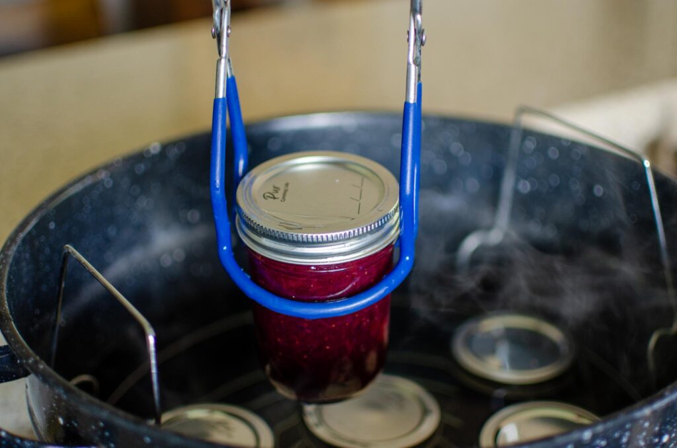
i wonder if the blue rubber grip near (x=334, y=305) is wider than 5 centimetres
yes

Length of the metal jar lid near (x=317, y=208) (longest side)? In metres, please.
It comes to about 0.071 metres.

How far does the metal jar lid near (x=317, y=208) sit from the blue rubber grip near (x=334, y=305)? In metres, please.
It comes to 0.048 metres.

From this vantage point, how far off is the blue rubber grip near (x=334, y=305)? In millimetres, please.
Its depth is about 497 millimetres.

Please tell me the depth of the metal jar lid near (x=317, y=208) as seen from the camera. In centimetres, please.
The metal jar lid near (x=317, y=208) sits about 52.0 centimetres away.

